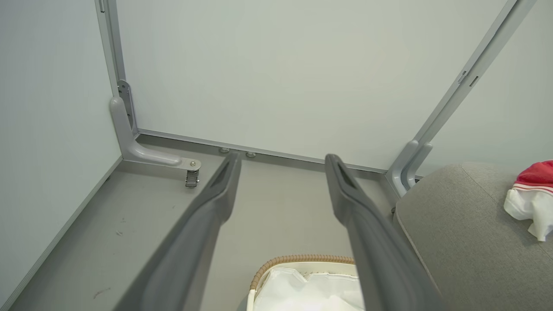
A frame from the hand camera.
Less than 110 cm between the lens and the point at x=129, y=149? yep
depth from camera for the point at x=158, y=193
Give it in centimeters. 65 cm
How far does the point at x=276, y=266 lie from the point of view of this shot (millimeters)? 418 mm
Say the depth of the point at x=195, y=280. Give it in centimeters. 6 cm
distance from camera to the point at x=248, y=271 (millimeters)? 540 mm
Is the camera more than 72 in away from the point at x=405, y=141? nope
